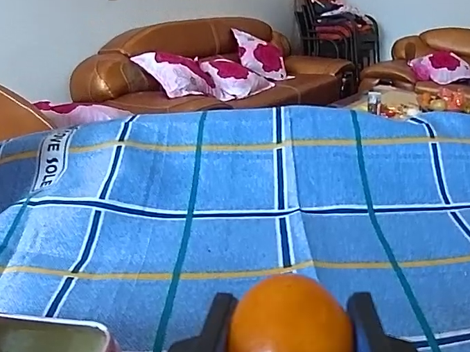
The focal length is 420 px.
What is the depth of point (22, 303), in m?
0.24
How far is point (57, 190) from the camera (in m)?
0.34
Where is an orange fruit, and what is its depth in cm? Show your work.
Pixel: (290, 338)
Opposite edges: (227, 344), (353, 344)
Size in the image = 353 - 227 = 126 px
Physical size ~ 3.1 cm
Distance from the camera = focal length * physical size / size in the image = 420 * 3.1 / 126 = 10.3 cm
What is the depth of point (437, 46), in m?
3.48
